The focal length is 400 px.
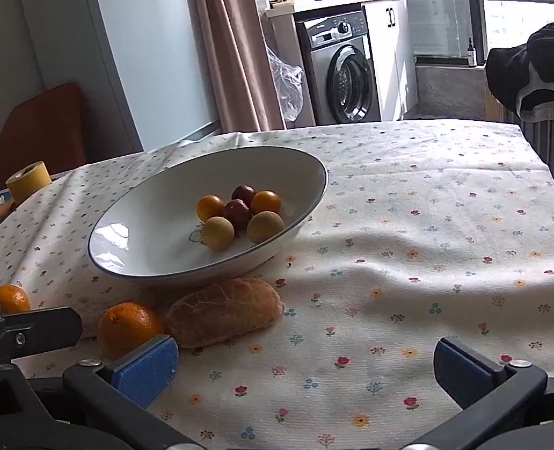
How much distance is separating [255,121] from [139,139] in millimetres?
418

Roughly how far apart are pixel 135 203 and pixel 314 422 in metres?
0.281

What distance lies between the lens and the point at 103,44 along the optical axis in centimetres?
96.5

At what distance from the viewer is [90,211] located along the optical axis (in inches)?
18.42

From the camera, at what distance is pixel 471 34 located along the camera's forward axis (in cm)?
228.8

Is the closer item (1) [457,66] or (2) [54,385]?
(2) [54,385]

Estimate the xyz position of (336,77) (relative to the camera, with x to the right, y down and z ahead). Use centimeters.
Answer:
(27.5, -69.9, 179.2)

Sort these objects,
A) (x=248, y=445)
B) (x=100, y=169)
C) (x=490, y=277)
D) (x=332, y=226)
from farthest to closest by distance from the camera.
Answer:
(x=100, y=169)
(x=332, y=226)
(x=490, y=277)
(x=248, y=445)

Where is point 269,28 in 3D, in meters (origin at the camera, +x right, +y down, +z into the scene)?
(-0.042, -0.813, 1.521)

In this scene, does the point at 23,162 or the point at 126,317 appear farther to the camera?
the point at 23,162

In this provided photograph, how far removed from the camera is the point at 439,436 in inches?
2.30

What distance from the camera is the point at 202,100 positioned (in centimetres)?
126.2

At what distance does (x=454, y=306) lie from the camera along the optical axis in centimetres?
21.1

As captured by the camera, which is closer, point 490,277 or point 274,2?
point 490,277

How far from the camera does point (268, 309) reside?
0.241 meters

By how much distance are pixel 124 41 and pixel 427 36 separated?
2280 millimetres

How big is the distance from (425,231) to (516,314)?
103mm

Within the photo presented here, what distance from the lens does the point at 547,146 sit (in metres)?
0.967

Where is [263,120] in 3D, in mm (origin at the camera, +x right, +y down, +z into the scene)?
(-49, -372, 1389)

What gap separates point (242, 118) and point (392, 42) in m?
1.435

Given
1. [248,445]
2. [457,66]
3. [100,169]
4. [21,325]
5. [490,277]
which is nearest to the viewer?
[21,325]

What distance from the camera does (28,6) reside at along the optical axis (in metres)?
1.085

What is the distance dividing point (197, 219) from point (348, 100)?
1.708 meters
